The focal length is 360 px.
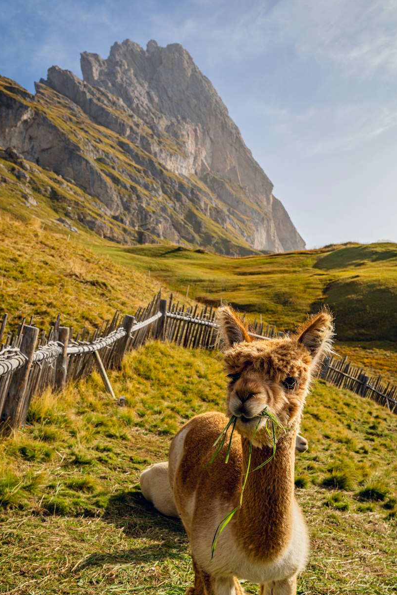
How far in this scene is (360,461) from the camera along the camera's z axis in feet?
27.7

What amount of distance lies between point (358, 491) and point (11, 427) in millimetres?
6069

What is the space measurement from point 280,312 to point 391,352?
1204 centimetres

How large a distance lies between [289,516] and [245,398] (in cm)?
106

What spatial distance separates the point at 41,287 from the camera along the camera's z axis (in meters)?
12.9

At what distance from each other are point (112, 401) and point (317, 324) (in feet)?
21.2

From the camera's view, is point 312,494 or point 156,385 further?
point 156,385

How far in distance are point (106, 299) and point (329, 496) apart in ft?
38.5

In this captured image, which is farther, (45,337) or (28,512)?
(45,337)

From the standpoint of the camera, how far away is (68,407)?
6.98m

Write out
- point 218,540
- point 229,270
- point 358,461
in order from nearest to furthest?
point 218,540 → point 358,461 → point 229,270

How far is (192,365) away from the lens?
12.0m

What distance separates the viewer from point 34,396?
6.30m

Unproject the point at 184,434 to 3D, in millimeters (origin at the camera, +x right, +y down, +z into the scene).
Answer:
(-150, 1479, 3835)

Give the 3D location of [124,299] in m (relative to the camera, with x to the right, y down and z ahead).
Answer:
(-3.27, 0.15, 16.41)

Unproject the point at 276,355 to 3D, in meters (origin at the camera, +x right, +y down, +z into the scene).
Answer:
(0.48, 0.36, 2.24)

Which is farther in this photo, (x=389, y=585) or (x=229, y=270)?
(x=229, y=270)

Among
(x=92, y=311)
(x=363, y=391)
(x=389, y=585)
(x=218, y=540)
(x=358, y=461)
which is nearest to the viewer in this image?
(x=218, y=540)

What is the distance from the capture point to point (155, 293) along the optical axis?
23575mm

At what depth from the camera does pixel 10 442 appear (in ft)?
17.2

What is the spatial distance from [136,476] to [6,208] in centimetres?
6700

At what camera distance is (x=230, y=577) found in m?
2.34

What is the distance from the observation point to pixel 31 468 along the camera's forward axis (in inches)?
192
